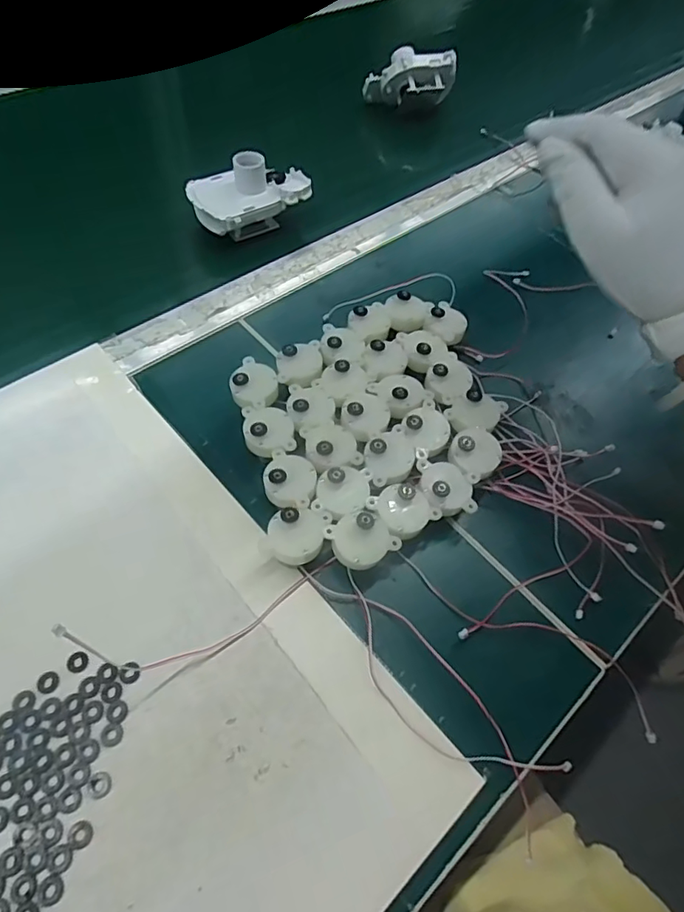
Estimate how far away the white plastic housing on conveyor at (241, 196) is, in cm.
47.2
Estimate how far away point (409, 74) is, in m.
0.58
